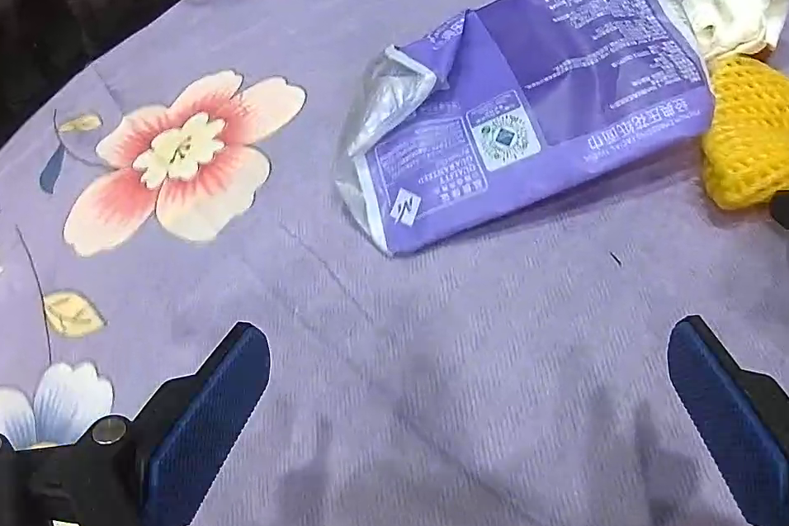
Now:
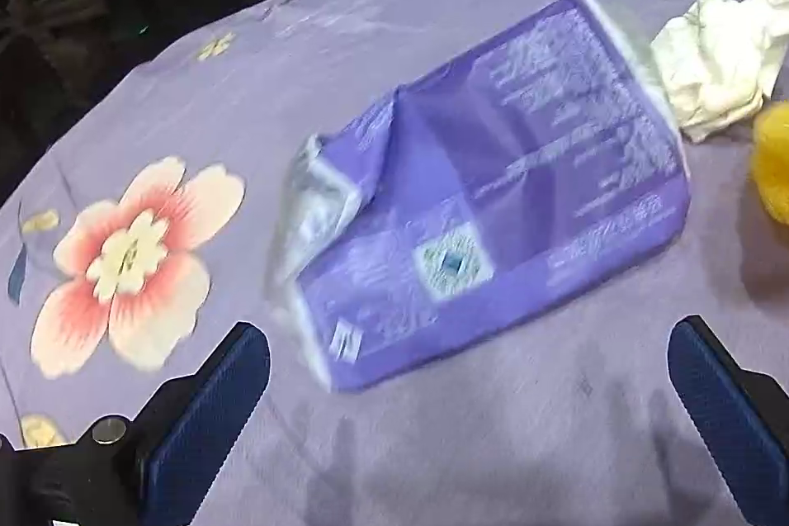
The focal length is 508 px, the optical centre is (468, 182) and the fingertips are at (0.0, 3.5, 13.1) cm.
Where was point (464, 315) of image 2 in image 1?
[513, 183]
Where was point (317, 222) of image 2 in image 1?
[393, 101]
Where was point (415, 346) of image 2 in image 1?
[469, 209]
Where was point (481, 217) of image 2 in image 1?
[532, 103]
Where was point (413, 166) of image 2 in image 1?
[475, 68]
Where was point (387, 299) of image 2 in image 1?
[446, 168]
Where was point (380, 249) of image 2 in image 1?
[443, 130]
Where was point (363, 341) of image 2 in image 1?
[421, 206]
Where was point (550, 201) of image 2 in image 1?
[592, 94]
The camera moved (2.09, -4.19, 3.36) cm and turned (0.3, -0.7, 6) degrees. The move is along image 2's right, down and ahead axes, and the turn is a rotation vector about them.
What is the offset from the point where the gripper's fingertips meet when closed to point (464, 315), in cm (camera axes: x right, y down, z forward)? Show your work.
In image 1: (513, 183)
Lens distortion: small
With the camera's turn undone = (513, 183) rotated by (-0.3, 0.7, -6) degrees = (519, 181)
Parallax in y = 181 − 315 = -134 px
Pixels from centre = 181 − 182 = -1 px
Depth = (focal length × move down − pixels from centre × move ahead) ÷ parallax = (508 × (-4.19) − (-1) × 3.36) ÷ (-134) = (-2128.52 − (-3.36)) ÷ (-134) = -2125.16 ÷ (-134) = 15.9 cm
Right of the camera = (x − centre x) × depth ÷ focal length = (464 − 468) × 15.9 ÷ 508 = -0.1 cm
Down from the camera = (y − centre y) × depth ÷ focal length = (315 − 182) × 15.9 ÷ 508 = 4.2 cm
From the fingertips = (right, down, depth) − fingertips = (-0.1, 4.2, 15.9) − (0.0, 3.5, 13.1) = (-0.1, 0.7, 2.8) cm
If I closed now, would that point be between the fingertips? no
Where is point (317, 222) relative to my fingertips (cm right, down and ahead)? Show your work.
In image 1: (393, 101)
Lens distortion: small
With the camera's turn undone = (393, 101) rotated by (-0.3, 0.7, -6) degrees = (391, 112)
Parallax in y = 112 − 222 = -110 px
Pixels from centre = 112 − 182 = -70 px
Depth = (focal length × move down − pixels from centre × move ahead) ÷ parallax = (508 × (-4.19) − (-70) × 3.36) ÷ (-110) = (-2128.52 − (-235.2)) ÷ (-110) = -1893.32 ÷ (-110) = 17.2 cm
Right of the camera ≈ -5.3 cm
Down from the camera ≈ 1.4 cm
From the fingertips = (right, down, depth) − fingertips = (-5.3, 1.4, 17.2) − (0.0, 3.5, 13.1) = (-5.3, -2.1, 4.1) cm
If I closed now, would that point be between the fingertips? no
